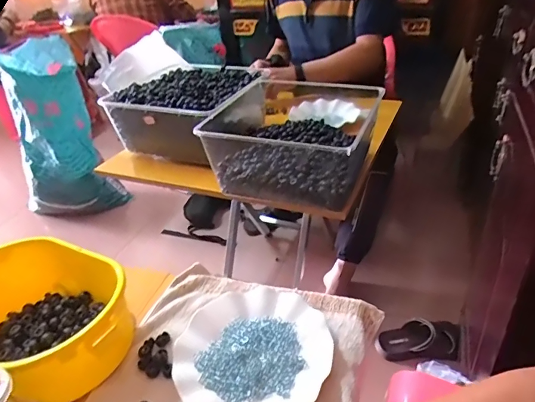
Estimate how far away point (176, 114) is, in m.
0.914
